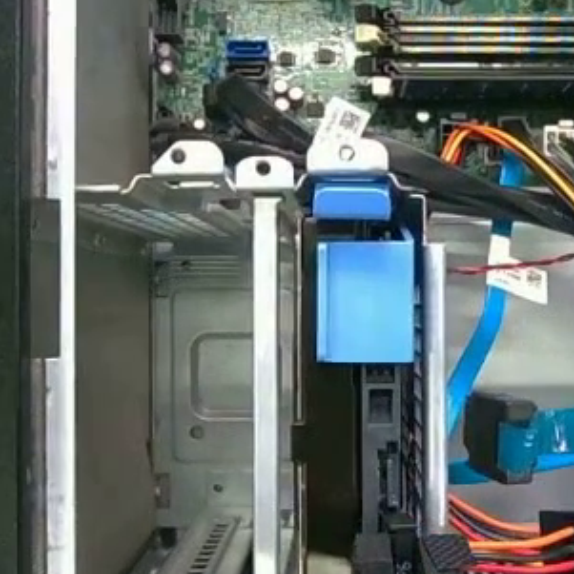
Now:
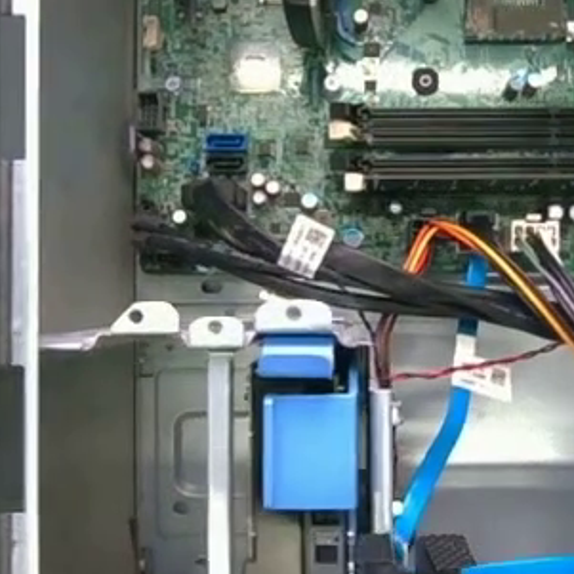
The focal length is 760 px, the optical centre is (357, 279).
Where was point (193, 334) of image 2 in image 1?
[239, 176]
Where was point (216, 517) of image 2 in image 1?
[263, 374]
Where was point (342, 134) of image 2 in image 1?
[369, 37]
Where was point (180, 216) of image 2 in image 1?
[199, 124]
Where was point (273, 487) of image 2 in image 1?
[327, 337]
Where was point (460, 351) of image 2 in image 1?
[495, 251]
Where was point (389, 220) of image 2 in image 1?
[416, 131]
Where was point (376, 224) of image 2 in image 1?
[401, 136]
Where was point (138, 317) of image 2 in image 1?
[180, 157]
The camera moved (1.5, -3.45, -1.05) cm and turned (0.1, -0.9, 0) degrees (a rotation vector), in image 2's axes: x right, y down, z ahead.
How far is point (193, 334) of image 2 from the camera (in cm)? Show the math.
Same point in image 1: (239, 176)
Lens distortion: small
Without the rotation = (239, 176) rotated by (-0.1, 0.9, 0) degrees = (251, 178)
Disparity in y = 178 - 334 = -156 px
Pixels from centre = 178 - 279 = -101 px
Depth = (focal length * move down - pixels from centre * move ahead) / disparity = (760 * (-3.45) - (-101) * (-1.05)) / (-156) = (-2622 - 106.05) / (-156) = -2728.05 / (-156) = 17.5 cm
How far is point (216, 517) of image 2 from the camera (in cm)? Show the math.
Same point in image 1: (263, 374)
Lens distortion: small
Without the rotation = (263, 374) rotated by (-0.1, 0.9, 0) degrees = (275, 375)
Disparity in y = 375 - 517 = -142 px
Pixels from centre = 375 - 279 = 96 px
Depth = (focal length * move down - pixels from centre * move ahead) / disparity = (760 * (-3.45) - 96 * (-1.05)) / (-142) = (-2622 - (-100.8)) / (-142) = -2521.2 / (-142) = 17.8 cm
